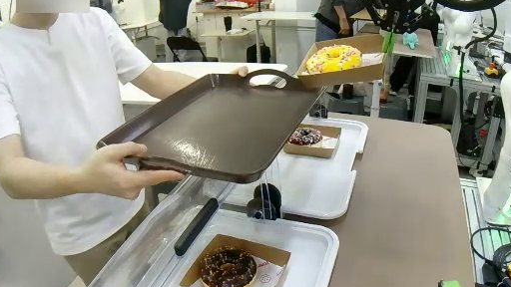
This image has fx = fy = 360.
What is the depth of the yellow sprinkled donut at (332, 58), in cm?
61.8
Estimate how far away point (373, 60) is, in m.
0.572
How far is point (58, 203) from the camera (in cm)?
60.6
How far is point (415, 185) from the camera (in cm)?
81.9
